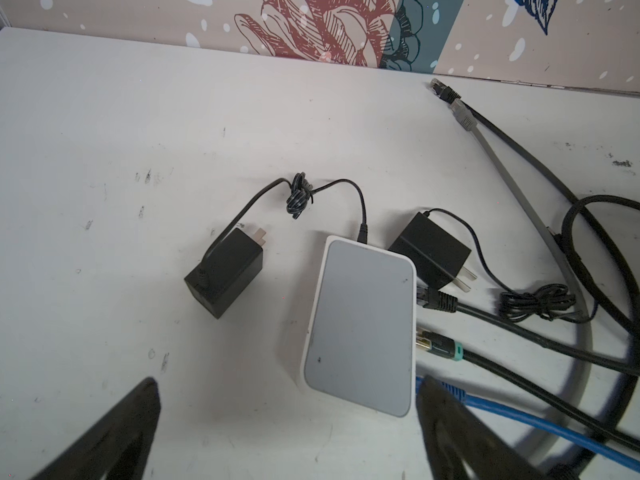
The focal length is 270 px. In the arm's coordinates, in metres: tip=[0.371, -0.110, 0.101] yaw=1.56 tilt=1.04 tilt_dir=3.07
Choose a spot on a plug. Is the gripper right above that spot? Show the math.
Plug: at (438, 254)
Going straight down, the gripper lands at: (268, 404)
Gap right in the picture ≈ 0.128 m
Gap up in the picture ≈ 0.092 m
Picture right, in the arm's axes = (cos(yaw), sin(yaw)) = (cos(1.56), sin(1.56)) = (0.011, 1.000)
Picture up, in the arm's axes = (-sin(yaw), cos(yaw)) = (-1.000, 0.011)
Move = gap right * picture right + gap up * picture up = 0.128 * (0.011, 1.000) + 0.092 * (-1.000, 0.011) = (-0.091, 0.129) m
Goal = tip + move = (0.371, -0.110) + (-0.091, 0.129) = (0.280, 0.019) m
Length of the move = sqrt((-0.091)^2 + 0.129^2) = 0.158 m
Lined up (within 0.02 m)? 0.158 >= 0.02, so no
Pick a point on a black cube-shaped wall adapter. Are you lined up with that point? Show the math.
Black cube-shaped wall adapter: at (235, 261)
Going straight down, the gripper lands at: (268, 404)
Gap right in the picture ≈ -0.025 m
Gap up in the picture ≈ 0.076 m
Picture right, in the arm's axes = (cos(yaw), sin(yaw)) = (cos(1.56), sin(1.56)) = (0.011, 1.000)
Picture up, in the arm's axes = (-sin(yaw), cos(yaw)) = (-1.000, 0.011)
Move = gap right * picture right + gap up * picture up = -0.025 * (0.011, 1.000) + 0.076 * (-1.000, 0.011) = (-0.076, -0.024) m
Goal = tip + move = (0.371, -0.110) + (-0.076, -0.024) = (0.295, -0.134) m
Length of the move = sqrt((-0.076)^2 + (-0.024)^2) = 0.080 m
Lined up (within 0.02 m)? 0.080 >= 0.02, so no
